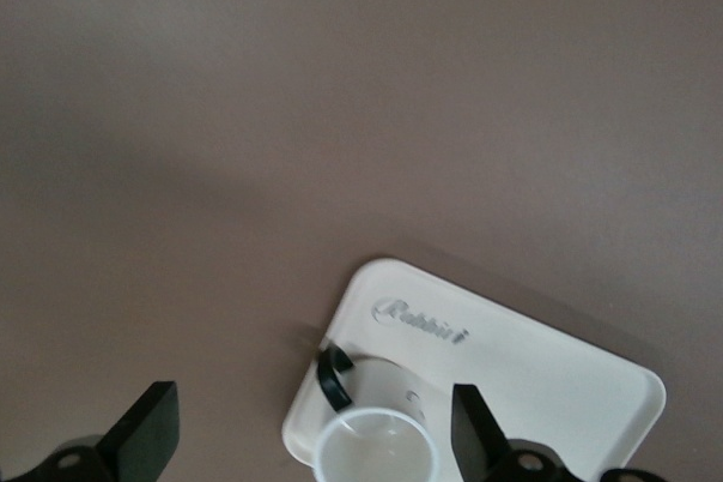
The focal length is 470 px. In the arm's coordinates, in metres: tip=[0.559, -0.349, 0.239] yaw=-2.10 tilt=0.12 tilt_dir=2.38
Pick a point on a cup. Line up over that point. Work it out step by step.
Cup: at (376, 468)
Going straight down, the gripper lands at: (339, 247)
Error right in the picture ≈ 0.030 m
Error up in the picture ≈ -0.185 m
Picture right, in the arm's axes = (cos(yaw), sin(yaw)) = (cos(-2.10), sin(-2.10)) = (-0.505, -0.863)
Picture up, in the arm's axes = (-sin(yaw), cos(yaw)) = (0.863, -0.505)
Move = error right * picture right + error up * picture up = 0.030 * (-0.505, -0.863) + (-0.185) * (0.863, -0.505) = (-0.175, 0.068) m
Goal = tip + move = (0.559, -0.349) + (-0.175, 0.068) = (0.384, -0.281) m
Distance to move = sqrt((-0.175)^2 + 0.068^2) = 0.188 m
Lined up before moving (within 0.02 m)? 0.188 >= 0.02, so no
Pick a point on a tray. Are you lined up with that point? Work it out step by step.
Tray: at (556, 378)
Going straight down, the gripper lands at: (339, 247)
Error right in the picture ≈ 0.195 m
Error up in the picture ≈ -0.125 m
Picture right, in the arm's axes = (cos(yaw), sin(yaw)) = (cos(-2.10), sin(-2.10)) = (-0.505, -0.863)
Picture up, in the arm's axes = (-sin(yaw), cos(yaw)) = (0.863, -0.505)
Move = error right * picture right + error up * picture up = 0.195 * (-0.505, -0.863) + (-0.125) * (0.863, -0.505) = (-0.206, -0.105) m
Goal = tip + move = (0.559, -0.349) + (-0.206, -0.105) = (0.353, -0.454) m
Distance to move = sqrt((-0.206)^2 + (-0.105)^2) = 0.231 m
Lined up (within 0.02 m)? 0.231 >= 0.02, so no
